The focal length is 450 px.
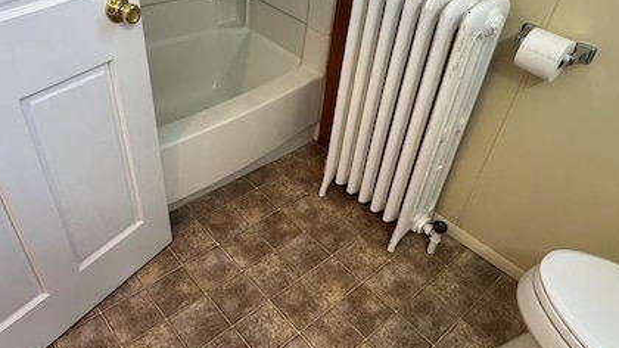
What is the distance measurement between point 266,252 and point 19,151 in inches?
34.8

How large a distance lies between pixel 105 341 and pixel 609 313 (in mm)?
1282

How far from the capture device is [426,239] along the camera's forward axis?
5.60 ft

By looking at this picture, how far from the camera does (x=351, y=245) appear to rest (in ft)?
5.41

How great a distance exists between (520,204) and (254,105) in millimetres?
948

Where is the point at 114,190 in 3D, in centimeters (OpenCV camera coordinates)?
(-54, 5, 119)

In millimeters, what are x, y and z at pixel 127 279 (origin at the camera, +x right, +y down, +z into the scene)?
(-598, 344, 1445)

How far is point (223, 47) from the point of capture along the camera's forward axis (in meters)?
2.05

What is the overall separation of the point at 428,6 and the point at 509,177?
62 centimetres

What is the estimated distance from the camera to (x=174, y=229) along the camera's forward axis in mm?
1622

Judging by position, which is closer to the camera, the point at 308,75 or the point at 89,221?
the point at 89,221

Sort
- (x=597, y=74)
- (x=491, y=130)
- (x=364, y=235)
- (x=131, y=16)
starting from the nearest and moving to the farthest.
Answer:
(x=131, y=16) < (x=597, y=74) < (x=491, y=130) < (x=364, y=235)

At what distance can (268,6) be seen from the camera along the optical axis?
6.06 ft

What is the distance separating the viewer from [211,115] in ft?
5.10

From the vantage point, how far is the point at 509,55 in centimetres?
127

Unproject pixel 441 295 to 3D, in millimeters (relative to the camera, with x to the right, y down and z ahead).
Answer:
(432, 400, 1529)

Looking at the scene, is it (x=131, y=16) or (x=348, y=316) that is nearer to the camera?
(x=131, y=16)

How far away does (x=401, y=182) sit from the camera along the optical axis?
1.46 meters

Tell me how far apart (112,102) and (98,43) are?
166mm

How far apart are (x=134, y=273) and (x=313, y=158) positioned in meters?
0.89

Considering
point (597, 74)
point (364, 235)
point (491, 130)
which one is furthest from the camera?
point (364, 235)

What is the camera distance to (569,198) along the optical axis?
1.33 metres
